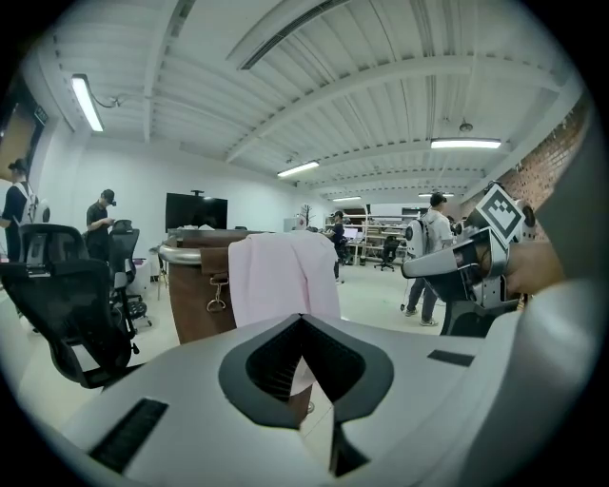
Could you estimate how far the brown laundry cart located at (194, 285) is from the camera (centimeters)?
About 19.9 centimeters.

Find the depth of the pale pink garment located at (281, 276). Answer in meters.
About 0.239 meters.

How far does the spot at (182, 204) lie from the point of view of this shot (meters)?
About 2.109 meters.

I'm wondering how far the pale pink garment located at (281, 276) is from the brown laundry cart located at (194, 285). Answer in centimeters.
About 14.8 centimeters.

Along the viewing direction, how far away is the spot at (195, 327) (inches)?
About 8.0 inches.

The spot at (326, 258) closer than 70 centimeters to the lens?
Yes.

